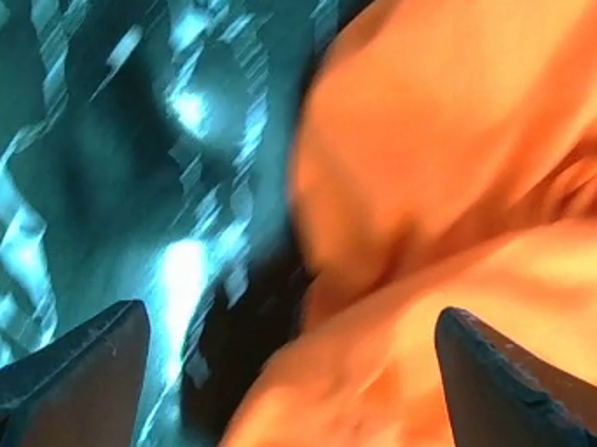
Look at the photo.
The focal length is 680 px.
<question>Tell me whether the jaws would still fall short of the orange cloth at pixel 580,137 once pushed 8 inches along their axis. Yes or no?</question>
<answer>no</answer>
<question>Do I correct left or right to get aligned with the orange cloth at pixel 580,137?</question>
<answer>right</answer>
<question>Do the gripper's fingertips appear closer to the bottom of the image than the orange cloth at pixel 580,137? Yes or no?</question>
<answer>yes</answer>
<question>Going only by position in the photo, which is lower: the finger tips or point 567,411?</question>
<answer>point 567,411</answer>
